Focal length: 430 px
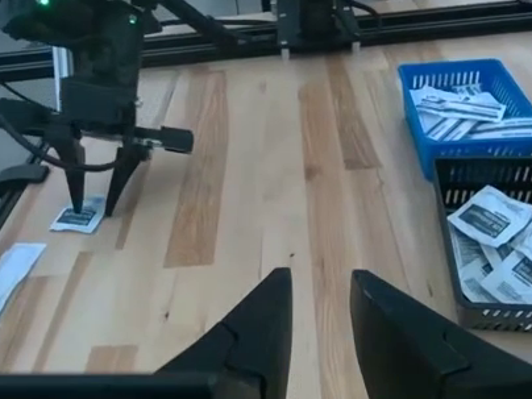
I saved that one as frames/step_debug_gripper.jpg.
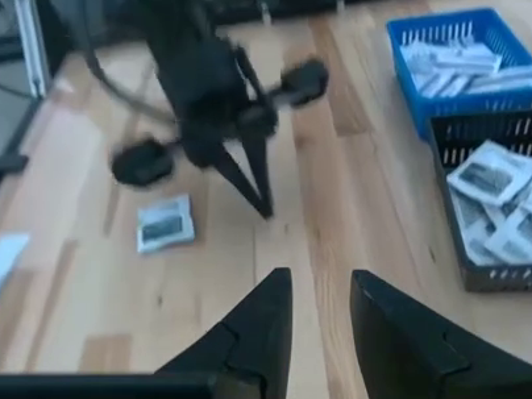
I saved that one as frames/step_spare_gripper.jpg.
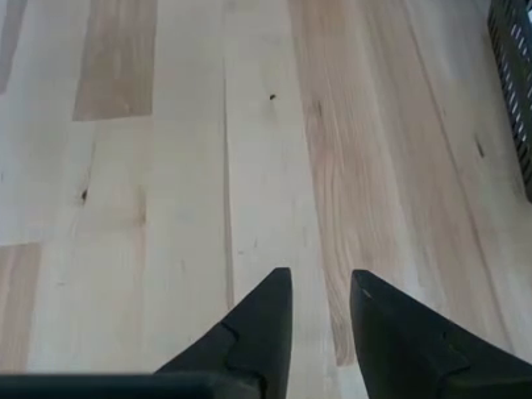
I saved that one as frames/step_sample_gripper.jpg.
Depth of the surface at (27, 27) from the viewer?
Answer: It's roughly 28.7 centimeters from the lens.
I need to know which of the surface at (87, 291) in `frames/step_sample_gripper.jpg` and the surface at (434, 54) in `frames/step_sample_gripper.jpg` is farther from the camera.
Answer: Farther: the surface at (434, 54) in `frames/step_sample_gripper.jpg`
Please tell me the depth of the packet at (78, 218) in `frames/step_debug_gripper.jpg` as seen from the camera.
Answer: Its depth is about 44.1 centimeters.
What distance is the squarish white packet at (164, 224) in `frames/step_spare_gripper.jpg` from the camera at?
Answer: It's roughly 38.3 centimeters from the lens.
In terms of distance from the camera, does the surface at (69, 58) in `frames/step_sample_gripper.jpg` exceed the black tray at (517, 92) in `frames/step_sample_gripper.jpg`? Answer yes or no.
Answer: yes
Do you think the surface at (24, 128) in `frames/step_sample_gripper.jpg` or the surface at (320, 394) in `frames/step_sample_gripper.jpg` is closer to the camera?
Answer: The surface at (320, 394) in `frames/step_sample_gripper.jpg`, it seems.
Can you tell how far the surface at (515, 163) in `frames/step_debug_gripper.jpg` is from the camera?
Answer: Depth: 35.6 centimeters.
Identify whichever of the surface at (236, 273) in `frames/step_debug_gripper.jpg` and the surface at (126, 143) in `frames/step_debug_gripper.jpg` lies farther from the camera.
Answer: The surface at (126, 143) in `frames/step_debug_gripper.jpg` sits farther back.
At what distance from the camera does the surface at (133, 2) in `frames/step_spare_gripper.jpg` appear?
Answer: Roughly 28.9 centimeters.
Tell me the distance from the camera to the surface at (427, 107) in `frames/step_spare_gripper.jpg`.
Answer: It's 36.9 centimeters away.
